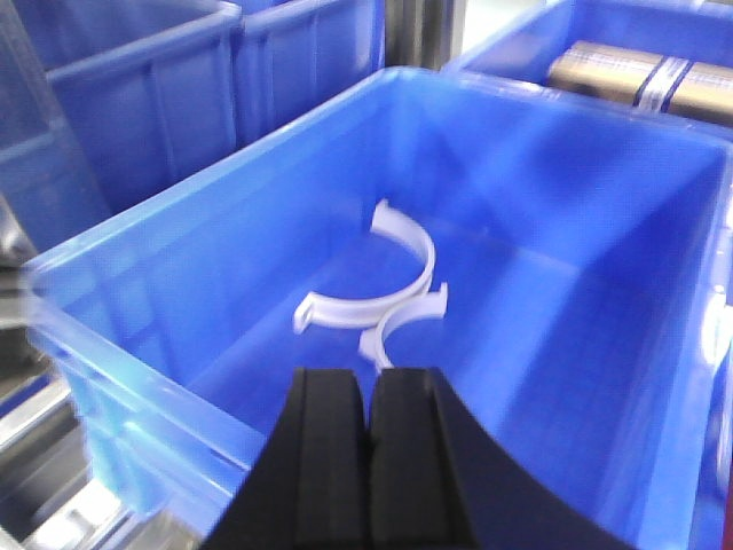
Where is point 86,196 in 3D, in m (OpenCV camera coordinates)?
(-0.217, -0.046, 0.438)

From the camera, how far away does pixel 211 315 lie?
16.94 inches

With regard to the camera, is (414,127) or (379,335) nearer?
(379,335)

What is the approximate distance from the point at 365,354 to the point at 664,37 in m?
0.66

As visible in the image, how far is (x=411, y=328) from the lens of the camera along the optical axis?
50.1 cm

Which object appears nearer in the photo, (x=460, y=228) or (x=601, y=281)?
(x=601, y=281)

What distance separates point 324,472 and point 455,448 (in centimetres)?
2.0

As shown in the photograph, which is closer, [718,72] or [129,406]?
[129,406]

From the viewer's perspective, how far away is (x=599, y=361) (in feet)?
1.54

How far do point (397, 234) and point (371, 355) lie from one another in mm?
179

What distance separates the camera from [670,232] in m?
0.50

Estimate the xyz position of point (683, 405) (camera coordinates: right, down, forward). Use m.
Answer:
(0.139, 0.066, 0.251)

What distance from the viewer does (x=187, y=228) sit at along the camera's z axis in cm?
37.4

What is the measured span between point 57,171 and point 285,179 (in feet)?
0.53

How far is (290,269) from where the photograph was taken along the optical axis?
0.51 metres

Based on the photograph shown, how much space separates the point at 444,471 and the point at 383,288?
17.95 inches

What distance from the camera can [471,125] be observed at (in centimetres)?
56.3

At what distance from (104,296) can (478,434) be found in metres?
0.30

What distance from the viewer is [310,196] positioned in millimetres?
498

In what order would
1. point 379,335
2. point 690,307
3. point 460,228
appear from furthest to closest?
point 460,228
point 379,335
point 690,307

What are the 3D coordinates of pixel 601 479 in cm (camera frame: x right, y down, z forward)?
(15.9, 15.2, 38.6)

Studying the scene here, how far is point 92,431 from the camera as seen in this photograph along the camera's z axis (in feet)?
1.02

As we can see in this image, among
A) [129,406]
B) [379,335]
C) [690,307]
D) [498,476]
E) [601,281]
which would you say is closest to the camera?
[498,476]
